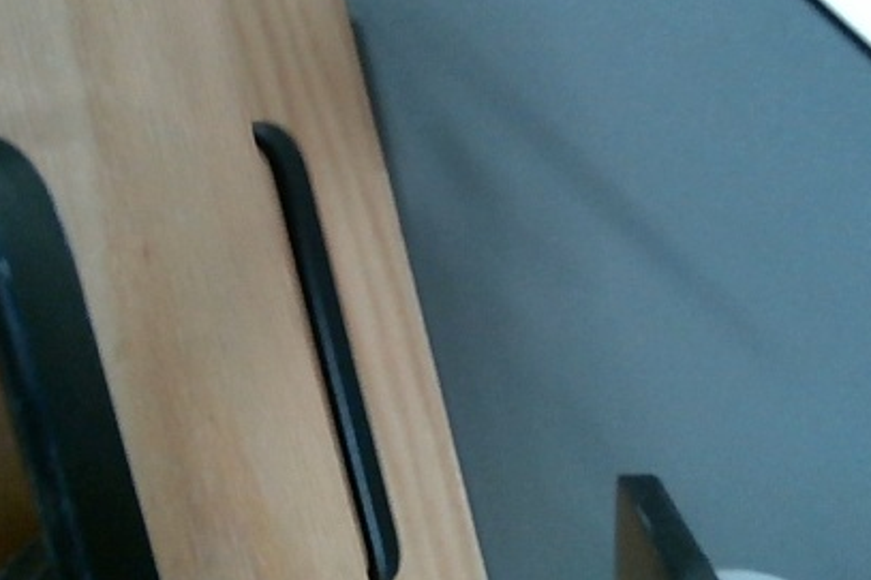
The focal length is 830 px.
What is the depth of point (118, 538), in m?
0.119
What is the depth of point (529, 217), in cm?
37.1
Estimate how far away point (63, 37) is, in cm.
18.3
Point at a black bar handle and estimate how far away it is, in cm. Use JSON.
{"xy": [274, 142], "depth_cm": 26.9}
